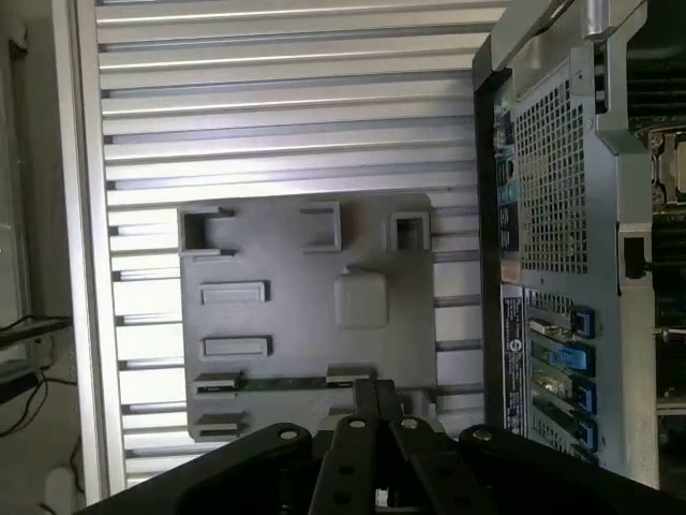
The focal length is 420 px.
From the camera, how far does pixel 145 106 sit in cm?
37.0

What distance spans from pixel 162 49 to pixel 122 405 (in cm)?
31.8

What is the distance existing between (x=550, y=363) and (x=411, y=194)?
0.172 meters

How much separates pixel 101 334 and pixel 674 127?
520 millimetres

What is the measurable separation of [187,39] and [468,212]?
0.959 feet

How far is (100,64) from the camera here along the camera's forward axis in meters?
0.370

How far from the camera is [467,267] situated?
0.371 meters

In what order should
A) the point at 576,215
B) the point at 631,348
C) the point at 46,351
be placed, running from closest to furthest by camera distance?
the point at 631,348 → the point at 576,215 → the point at 46,351

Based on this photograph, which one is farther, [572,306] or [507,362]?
[507,362]

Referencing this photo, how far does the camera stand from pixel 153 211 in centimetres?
37.0

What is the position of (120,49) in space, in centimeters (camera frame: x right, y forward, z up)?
(-19.7, 37.1, 18.9)

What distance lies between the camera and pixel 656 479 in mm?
202

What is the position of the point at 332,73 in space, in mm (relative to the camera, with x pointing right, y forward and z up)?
(-8, 369, 166)

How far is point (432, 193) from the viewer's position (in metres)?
0.369

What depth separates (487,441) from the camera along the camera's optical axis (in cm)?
9.9

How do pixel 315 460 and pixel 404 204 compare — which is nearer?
pixel 315 460

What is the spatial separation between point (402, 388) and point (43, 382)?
51.71 inches

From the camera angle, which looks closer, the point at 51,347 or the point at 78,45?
the point at 78,45

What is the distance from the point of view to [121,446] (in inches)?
14.65

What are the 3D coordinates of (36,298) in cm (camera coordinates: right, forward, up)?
(-88.9, 121.6, -10.6)

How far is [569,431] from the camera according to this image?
280 millimetres

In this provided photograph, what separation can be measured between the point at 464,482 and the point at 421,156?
32.2 cm

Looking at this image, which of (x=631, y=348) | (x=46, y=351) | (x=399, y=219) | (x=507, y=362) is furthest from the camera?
(x=46, y=351)
